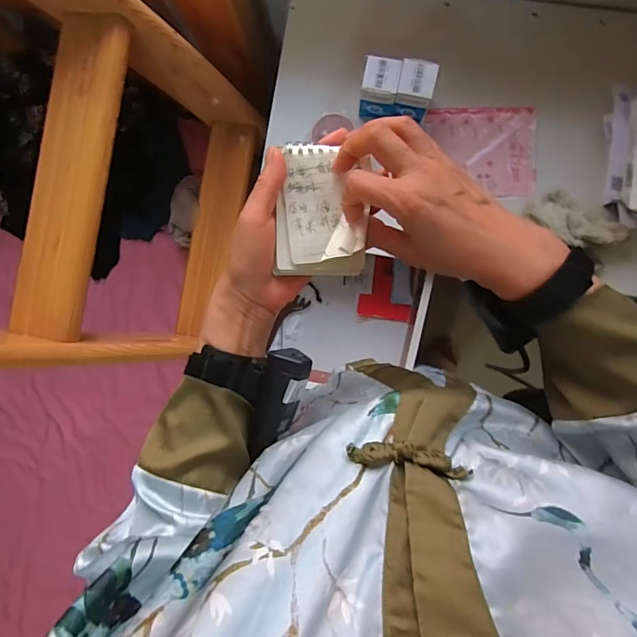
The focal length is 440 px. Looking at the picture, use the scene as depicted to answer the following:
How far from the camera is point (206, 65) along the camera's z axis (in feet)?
1.78

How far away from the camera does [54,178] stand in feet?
1.50

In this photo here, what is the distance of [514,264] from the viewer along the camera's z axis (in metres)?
0.29

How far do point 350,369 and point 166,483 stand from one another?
10.16 inches

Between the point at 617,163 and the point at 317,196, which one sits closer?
the point at 317,196

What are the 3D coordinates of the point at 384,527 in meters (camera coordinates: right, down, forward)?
(0.037, 0.118, 0.253)

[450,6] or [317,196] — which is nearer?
[317,196]

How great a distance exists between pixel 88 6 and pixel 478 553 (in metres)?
0.57

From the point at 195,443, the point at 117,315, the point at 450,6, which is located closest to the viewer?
the point at 195,443

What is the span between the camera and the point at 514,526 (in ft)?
0.88

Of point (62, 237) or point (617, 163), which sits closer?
point (62, 237)

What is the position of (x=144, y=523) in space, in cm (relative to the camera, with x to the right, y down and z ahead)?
(-12.9, 15.1, 32.8)

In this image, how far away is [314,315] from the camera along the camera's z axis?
0.75m

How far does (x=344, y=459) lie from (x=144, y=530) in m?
0.16

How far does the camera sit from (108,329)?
0.94 metres

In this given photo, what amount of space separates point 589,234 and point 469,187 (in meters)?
0.37

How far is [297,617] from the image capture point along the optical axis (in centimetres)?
21.9

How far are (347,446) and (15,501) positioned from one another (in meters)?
1.01

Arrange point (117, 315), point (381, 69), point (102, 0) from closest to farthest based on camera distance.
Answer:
point (102, 0) < point (381, 69) < point (117, 315)

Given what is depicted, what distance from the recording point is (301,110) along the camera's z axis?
2.064ft

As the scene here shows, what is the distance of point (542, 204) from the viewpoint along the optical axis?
1.934 feet

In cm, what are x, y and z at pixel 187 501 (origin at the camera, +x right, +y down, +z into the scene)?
(-9.7, 13.5, 32.8)
